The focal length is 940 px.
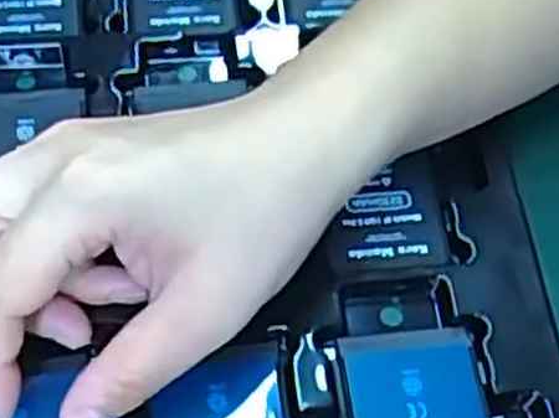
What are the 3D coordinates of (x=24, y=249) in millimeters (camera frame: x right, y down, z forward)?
(-68, 11, 245)

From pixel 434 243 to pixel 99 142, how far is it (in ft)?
0.43

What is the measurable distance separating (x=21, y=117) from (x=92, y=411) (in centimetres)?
12.7

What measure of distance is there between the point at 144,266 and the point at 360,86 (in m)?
0.09

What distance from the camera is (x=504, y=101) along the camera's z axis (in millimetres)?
335

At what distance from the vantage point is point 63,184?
0.24 m

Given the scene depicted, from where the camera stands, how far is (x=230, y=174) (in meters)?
0.26

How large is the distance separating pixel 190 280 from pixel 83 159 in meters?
0.04

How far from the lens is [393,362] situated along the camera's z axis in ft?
1.01

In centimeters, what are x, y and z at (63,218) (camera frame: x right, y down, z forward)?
(-5.7, 0.3, 24.4)

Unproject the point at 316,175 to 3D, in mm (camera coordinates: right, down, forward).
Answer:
(10, -10, 277)

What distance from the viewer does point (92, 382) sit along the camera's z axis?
0.27 metres

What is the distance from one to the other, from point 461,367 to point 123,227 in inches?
4.94

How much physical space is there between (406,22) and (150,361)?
0.434 ft

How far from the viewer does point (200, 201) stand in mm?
258

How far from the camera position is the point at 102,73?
0.35m

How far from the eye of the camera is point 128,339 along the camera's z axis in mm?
266

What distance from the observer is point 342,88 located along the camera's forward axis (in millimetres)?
286
